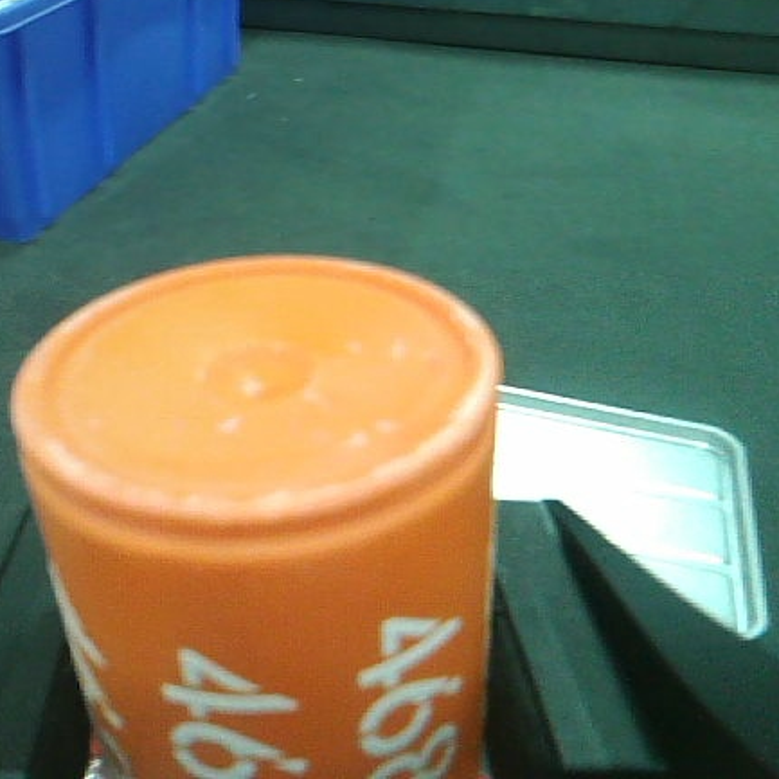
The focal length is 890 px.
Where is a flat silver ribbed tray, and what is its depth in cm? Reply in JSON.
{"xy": [652, 493], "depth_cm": 44.0}
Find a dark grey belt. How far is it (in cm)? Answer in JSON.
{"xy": [508, 186], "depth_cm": 74.3}
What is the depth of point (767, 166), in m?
0.762
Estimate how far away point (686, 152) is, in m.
0.791
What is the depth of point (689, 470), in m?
0.454
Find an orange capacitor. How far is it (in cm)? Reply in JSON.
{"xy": [258, 508], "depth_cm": 6.7}
